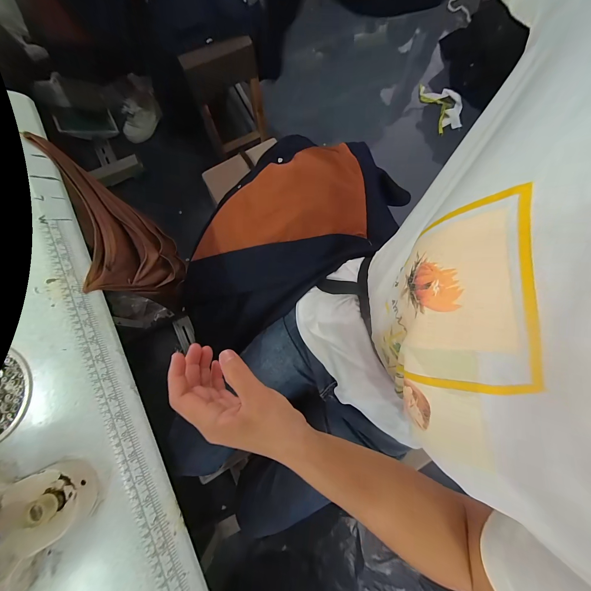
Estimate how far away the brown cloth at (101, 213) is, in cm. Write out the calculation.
Edges: (21, 135), (182, 261)
True size ≈ 41.9 cm
Size in pixels = sqrt((182 - 21)^2 + (261 - 135)^2) = 204 px
Focal length ≈ 260 px
Distance = focal length * true size / size in pixels = 260 * 41.9 / 204 = 53.4 cm
